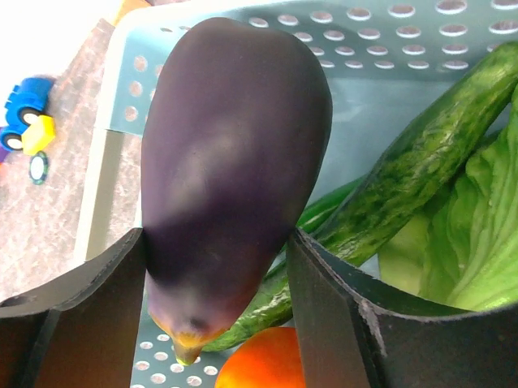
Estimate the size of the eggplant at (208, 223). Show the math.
Actual size ≈ 13.2 cm
Edge pixels: (173, 344), (267, 28)
Size in pixels = sqrt((267 - 173)^2 + (344 - 28)^2) = 330 px
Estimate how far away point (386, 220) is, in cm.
14.8
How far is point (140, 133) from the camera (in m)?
0.210
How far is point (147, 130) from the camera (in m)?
0.127
